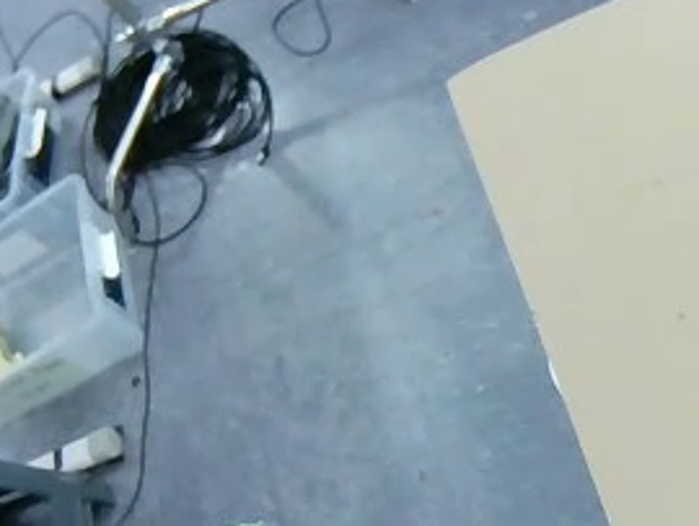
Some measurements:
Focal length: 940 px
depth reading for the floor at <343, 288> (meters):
1.69
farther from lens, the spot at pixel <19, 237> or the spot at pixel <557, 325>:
spot at pixel <19, 237>
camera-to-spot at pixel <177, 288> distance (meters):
1.87
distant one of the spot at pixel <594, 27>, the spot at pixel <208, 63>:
spot at pixel <208, 63>
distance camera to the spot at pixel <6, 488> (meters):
1.53
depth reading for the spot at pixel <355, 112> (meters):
1.83
